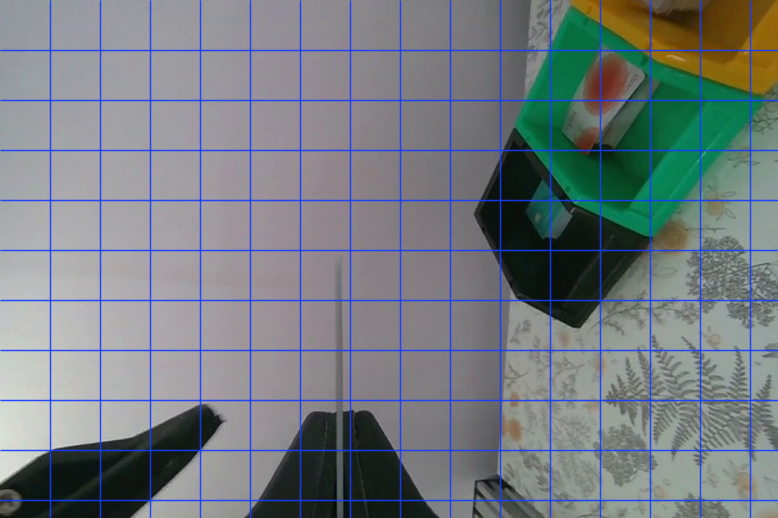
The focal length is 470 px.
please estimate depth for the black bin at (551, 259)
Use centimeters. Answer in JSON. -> {"value_cm": 52.6}
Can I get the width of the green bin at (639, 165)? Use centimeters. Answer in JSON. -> {"value_cm": 11.8}
